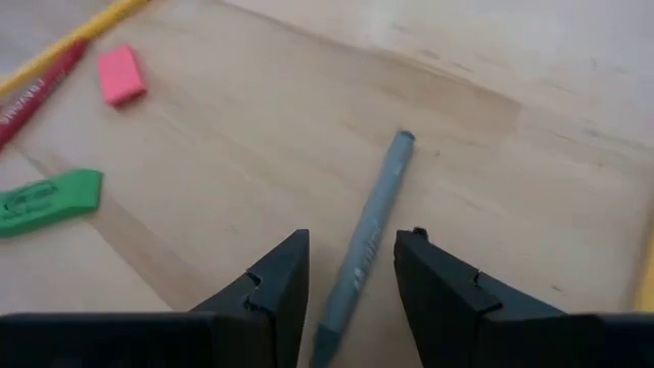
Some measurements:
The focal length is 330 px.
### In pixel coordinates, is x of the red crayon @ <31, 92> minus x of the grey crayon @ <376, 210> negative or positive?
negative

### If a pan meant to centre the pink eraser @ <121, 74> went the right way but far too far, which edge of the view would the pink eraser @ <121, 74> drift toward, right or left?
right

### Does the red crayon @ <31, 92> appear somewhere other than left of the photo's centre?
no

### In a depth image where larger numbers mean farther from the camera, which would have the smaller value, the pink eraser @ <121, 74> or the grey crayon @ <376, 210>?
the grey crayon

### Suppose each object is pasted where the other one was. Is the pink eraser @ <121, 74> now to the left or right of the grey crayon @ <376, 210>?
right

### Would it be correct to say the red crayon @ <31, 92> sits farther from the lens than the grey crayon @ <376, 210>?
yes

